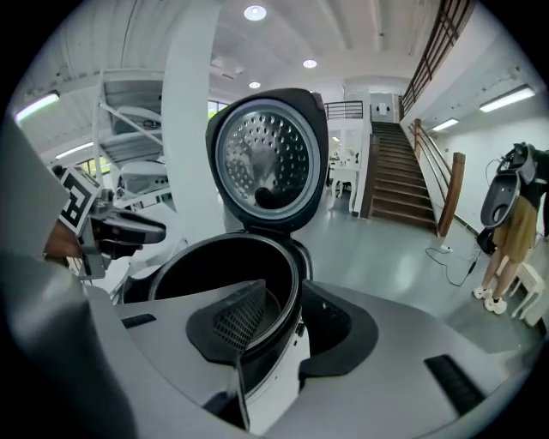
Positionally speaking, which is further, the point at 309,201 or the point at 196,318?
the point at 309,201

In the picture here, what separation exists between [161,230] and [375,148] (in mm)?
2242

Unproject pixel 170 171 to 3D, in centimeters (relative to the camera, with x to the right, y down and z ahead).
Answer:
(-65.6, -27.8, 61.0)

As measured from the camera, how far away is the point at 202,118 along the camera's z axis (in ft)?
1.951

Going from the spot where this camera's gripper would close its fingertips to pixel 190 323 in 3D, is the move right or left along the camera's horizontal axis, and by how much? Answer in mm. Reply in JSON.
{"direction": "left", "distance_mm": 37}

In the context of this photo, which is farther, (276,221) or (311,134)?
(276,221)

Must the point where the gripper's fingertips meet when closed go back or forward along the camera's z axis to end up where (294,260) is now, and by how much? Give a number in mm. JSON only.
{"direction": "forward", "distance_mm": 100}

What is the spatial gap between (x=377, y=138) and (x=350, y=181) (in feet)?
2.688

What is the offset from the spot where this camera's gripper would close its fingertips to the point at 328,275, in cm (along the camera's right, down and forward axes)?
(44.3, 46.1, 96.3)

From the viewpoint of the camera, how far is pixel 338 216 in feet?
6.691

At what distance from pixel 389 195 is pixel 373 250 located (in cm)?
138.9

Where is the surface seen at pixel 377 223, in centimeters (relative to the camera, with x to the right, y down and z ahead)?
(150.5, 7.5, 172.9)

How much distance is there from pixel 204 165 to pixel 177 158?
0.166 metres

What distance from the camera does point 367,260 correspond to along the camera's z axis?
3.790 feet

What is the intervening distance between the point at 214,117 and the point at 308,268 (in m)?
0.336

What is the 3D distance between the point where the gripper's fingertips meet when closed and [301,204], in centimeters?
15.4

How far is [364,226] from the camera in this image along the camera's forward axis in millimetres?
1695

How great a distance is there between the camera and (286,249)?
0.767 ft

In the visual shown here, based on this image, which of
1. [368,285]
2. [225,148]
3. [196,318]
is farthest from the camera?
[368,285]

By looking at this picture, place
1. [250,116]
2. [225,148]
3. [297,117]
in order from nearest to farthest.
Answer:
1. [297,117]
2. [250,116]
3. [225,148]

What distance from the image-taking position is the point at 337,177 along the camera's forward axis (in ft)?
7.059

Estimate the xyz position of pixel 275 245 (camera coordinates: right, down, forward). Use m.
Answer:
(-0.009, 0.052, 0.246)

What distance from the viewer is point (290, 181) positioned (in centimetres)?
22.6

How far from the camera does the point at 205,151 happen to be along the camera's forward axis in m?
0.682

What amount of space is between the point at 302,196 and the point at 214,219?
0.803 meters

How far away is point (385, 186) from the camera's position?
80.14 inches

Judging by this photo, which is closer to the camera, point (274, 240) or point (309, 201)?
point (309, 201)
